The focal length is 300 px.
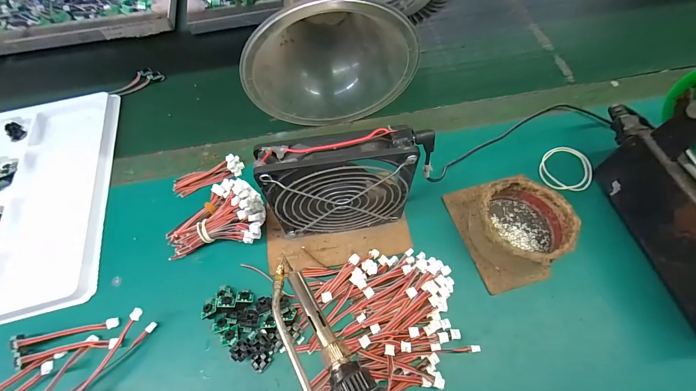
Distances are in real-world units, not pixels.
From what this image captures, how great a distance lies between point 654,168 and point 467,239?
6.86 inches

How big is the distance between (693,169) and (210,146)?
18.88 inches

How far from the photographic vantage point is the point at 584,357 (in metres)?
0.255

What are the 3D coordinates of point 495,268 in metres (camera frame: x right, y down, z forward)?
(0.141, 0.070, 0.289)

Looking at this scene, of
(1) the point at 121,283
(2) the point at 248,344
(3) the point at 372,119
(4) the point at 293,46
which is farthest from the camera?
(3) the point at 372,119

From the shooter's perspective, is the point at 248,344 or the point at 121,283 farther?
the point at 121,283

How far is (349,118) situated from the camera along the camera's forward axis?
1.270 feet

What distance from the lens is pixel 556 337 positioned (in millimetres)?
262

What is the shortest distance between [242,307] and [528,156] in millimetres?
350

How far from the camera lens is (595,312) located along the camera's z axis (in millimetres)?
270

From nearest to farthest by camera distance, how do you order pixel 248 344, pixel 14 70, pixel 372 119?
pixel 248 344 → pixel 372 119 → pixel 14 70

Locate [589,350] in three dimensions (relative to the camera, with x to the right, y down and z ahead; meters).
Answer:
(0.205, 0.131, 0.256)

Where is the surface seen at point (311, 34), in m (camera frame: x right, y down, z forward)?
(-0.043, -0.187, 0.352)

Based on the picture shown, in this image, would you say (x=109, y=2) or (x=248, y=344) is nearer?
(x=248, y=344)

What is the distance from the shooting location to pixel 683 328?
0.262m

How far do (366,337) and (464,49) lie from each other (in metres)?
0.433

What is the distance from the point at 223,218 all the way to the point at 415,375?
22.1 centimetres

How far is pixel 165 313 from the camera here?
0.930 feet

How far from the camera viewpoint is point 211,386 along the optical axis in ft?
0.827

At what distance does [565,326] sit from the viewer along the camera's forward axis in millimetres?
266

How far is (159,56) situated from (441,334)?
0.622 meters

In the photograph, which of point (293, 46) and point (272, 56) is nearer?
point (272, 56)

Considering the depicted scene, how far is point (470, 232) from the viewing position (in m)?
0.306
